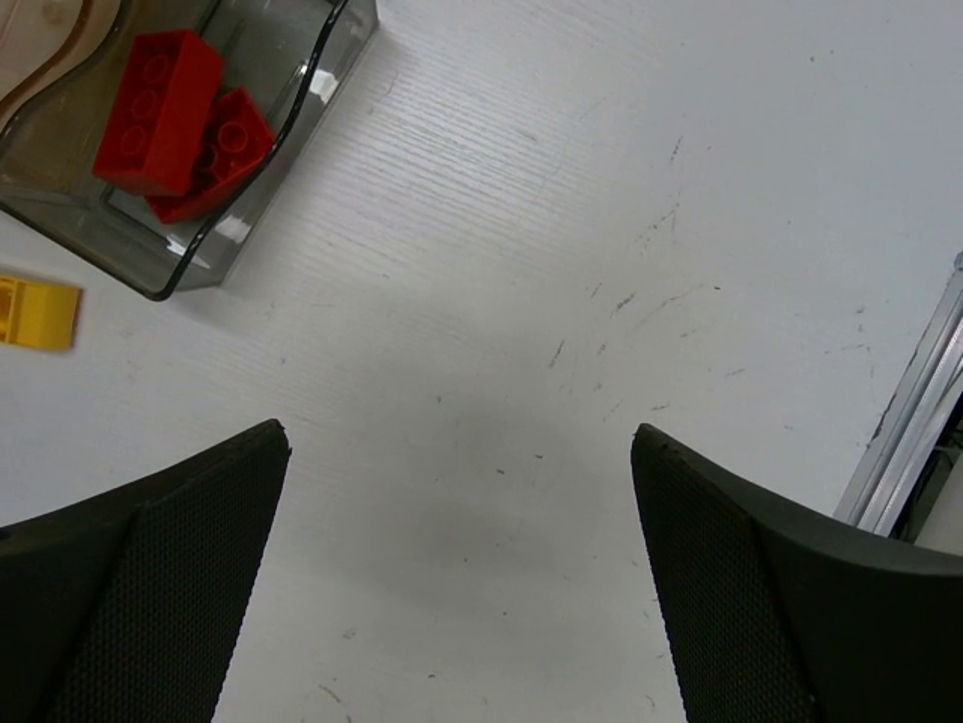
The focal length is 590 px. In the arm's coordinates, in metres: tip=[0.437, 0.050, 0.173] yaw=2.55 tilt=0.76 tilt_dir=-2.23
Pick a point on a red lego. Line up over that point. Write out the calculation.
Red lego: at (172, 76)
Spot straight below the gripper: (449, 363)
Error right in the image ≈ -0.111 m
Error up in the image ≈ 0.121 m
Image right, in the arm's axes = (cos(yaw), sin(yaw)) = (cos(2.55), sin(2.55)) = (-0.830, 0.558)
Image up, in the arm's axes = (-sin(yaw), cos(yaw)) = (-0.558, -0.830)
Move = error right × image right + error up × image up = -0.111 × (-0.830, 0.558) + 0.121 × (-0.558, -0.830) = (0.025, -0.162) m
New position = tip + move = (0.437, 0.050) + (0.025, -0.162) = (0.462, -0.112) m
Length of the move = √(0.025² + (-0.162)²) = 0.164 m
Already lined up (within 0.02 m)? 0.164 ≥ 0.02, so no
